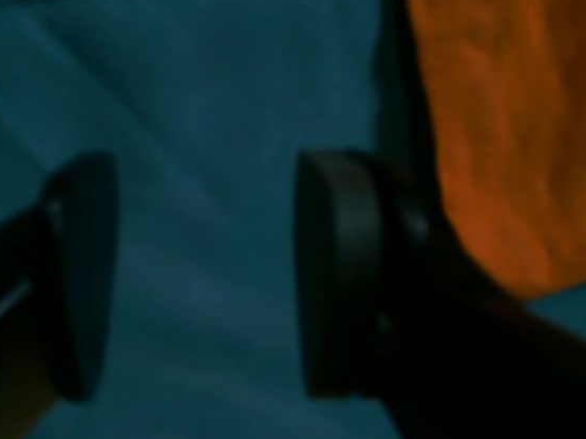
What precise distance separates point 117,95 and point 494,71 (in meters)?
0.120

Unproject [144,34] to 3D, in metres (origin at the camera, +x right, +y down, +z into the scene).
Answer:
(-0.050, -0.061, 0.189)

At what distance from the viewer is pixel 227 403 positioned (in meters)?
0.194

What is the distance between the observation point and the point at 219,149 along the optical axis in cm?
19.0

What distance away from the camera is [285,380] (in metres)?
0.193

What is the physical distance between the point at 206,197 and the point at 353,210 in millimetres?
114

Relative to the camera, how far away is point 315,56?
18.9cm

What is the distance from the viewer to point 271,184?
0.191m

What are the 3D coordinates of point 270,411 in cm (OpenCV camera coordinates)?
(-0.8, 6.6, 19.4)

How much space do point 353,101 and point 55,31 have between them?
4.04 inches

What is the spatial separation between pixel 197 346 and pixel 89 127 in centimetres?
8.4

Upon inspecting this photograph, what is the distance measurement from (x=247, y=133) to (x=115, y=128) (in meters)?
0.045

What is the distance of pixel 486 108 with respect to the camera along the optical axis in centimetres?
18.6

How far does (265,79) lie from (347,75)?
0.086ft

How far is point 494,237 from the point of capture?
0.603 ft

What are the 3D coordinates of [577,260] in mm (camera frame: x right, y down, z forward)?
(87, 13, 189)

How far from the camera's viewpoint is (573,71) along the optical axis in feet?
0.617

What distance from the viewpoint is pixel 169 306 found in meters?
0.192
